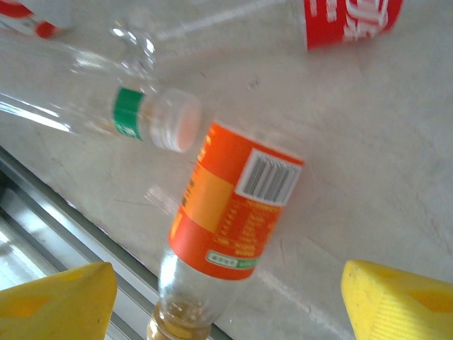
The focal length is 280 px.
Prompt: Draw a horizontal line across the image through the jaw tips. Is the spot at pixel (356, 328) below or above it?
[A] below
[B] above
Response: A

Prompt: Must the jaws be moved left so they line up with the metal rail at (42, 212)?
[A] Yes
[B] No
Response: A

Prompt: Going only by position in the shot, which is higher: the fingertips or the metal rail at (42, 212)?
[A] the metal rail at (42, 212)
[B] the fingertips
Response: A

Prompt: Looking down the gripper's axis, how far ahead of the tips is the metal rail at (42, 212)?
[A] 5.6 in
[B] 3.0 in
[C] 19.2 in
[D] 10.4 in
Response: A

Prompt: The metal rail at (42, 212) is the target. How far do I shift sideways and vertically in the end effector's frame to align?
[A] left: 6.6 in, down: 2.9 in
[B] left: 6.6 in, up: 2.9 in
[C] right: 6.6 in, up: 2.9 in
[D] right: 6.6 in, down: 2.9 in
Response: A

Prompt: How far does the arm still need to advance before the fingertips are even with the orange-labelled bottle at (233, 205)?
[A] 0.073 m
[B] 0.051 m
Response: B

